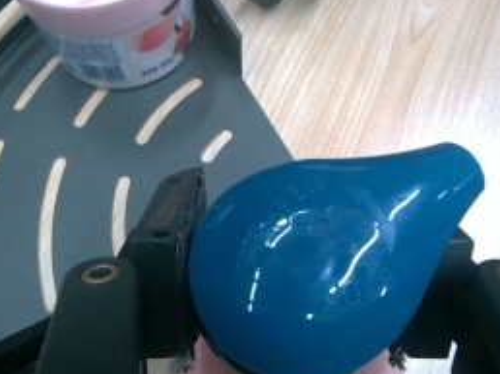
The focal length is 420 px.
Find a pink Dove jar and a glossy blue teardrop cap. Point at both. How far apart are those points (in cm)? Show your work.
Pink Dove jar: pixel (109, 4), depth ≈ 19.5 cm
Glossy blue teardrop cap: pixel (322, 235), depth ≈ 7.5 cm
Offset in the image plane ≈ 12.1 cm
Depth offset = 19.5 − 7.5 = 12.0 cm
Straight-line distance = √(offset in the image plane² + depth offset²) = √(12.1² + 12.0²) = 17.0 cm
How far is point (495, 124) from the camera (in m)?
0.253
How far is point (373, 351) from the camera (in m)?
0.073
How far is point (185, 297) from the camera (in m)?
0.083
